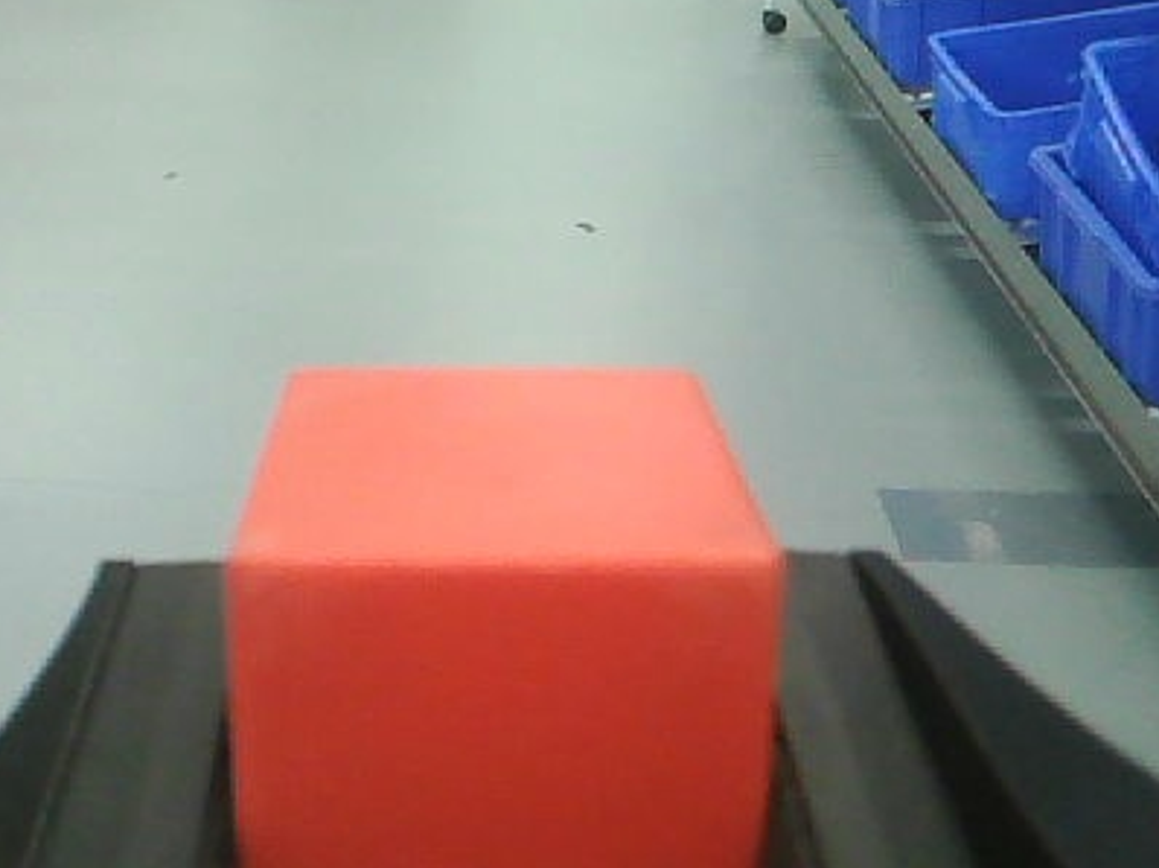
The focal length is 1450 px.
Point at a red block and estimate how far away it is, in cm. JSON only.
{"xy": [505, 575], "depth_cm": 8.4}
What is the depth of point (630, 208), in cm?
233.8
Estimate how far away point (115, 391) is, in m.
1.883
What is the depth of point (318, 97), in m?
2.717
